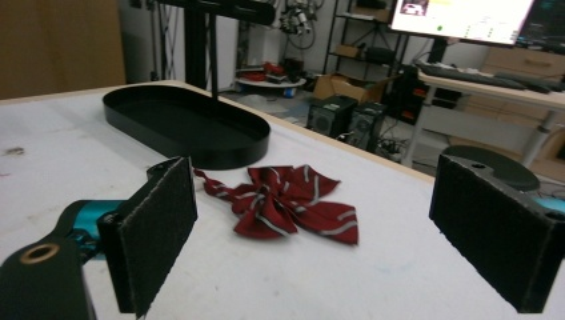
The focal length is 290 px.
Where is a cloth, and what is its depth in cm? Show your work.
Position in the image: (277, 203)
Opposite edges: (218, 198), (350, 206)
Apparent size = sqrt((350 - 218)**2 + (206 - 198)**2) = 132 px
Real size ~ 14.4 cm
Depth = focal length * real size / apparent size = 290 * 14.4 / 132 = 31.6 cm
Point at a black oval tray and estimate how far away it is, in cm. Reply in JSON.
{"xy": [185, 124], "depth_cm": 47.2}
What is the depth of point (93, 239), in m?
0.066
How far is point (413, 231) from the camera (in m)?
0.303
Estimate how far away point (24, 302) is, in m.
0.045
